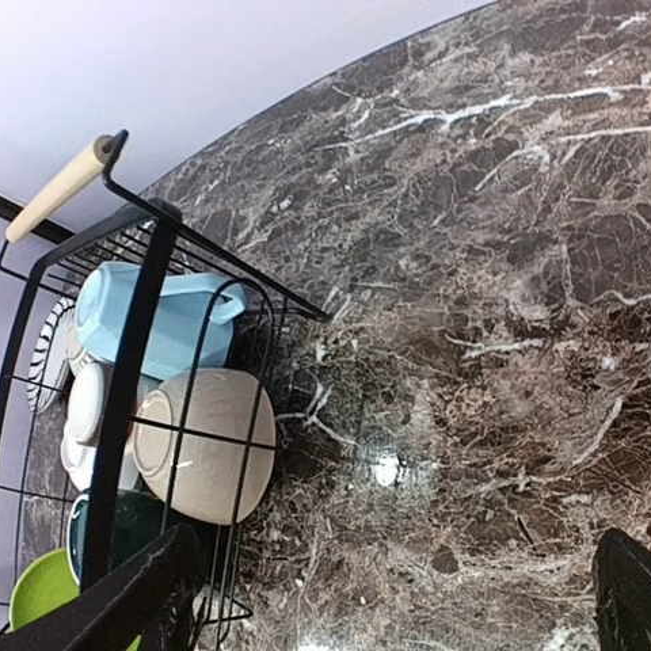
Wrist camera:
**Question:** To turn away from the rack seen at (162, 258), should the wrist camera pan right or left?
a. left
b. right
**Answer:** b.

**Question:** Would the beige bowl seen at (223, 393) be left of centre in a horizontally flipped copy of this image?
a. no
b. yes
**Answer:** a.

